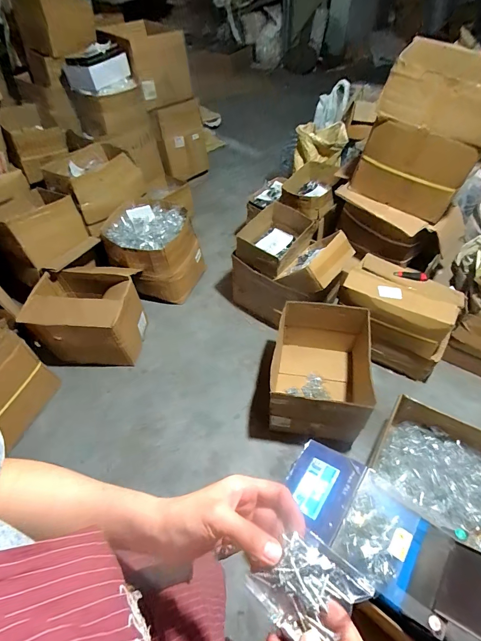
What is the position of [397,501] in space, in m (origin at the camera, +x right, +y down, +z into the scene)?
(0.480, 0.556, 0.958)

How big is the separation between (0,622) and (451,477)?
1.28 meters

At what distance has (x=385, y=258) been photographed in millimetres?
1503

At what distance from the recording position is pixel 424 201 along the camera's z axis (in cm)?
127.8

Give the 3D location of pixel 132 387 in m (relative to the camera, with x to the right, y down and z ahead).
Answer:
(-0.488, 0.306, 1.489)

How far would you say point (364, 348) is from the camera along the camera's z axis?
145.2cm

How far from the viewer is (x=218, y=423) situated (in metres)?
1.36

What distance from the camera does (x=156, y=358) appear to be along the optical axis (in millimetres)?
1554

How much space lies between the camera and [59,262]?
62.02 inches

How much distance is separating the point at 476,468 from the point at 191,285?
58.99 inches

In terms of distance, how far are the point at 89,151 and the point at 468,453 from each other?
2096 mm

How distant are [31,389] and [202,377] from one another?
0.68 metres

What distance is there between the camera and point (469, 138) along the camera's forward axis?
1072mm

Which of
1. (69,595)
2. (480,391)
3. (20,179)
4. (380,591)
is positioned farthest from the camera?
(20,179)

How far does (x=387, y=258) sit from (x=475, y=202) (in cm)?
67.5

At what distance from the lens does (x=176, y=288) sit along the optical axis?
169.3cm

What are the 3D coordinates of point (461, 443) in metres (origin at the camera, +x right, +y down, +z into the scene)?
(0.802, 0.448, 1.132)

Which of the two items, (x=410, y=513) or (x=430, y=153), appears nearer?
(x=410, y=513)

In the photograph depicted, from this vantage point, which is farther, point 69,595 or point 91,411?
point 91,411

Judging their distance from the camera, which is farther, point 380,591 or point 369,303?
point 369,303

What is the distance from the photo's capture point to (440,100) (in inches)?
40.71

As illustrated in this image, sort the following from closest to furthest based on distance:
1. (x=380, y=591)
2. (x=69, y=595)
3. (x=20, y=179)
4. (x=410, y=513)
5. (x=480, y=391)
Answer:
(x=69, y=595), (x=380, y=591), (x=410, y=513), (x=480, y=391), (x=20, y=179)

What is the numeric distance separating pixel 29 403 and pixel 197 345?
0.72 metres
